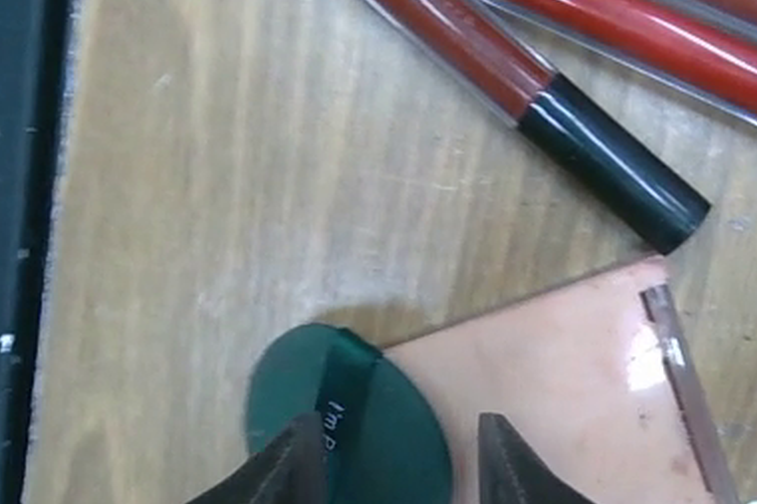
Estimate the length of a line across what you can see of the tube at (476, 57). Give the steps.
True size: about 1.2 cm
Edge pixels: (459, 77), (501, 29)
Size in the image = sqrt((501 - 459)^2 + (77 - 29)^2) = 64 px
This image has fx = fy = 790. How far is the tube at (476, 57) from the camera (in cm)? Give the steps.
Distance = focal length * true size / size in the image = 790 * 1.2 / 64 = 14.8 cm
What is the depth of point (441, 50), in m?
0.151
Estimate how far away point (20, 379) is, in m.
0.186
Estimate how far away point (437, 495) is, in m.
0.152
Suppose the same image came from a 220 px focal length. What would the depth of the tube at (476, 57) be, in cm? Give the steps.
Distance = focal length * true size / size in the image = 220 * 1.2 / 64 = 4.1 cm
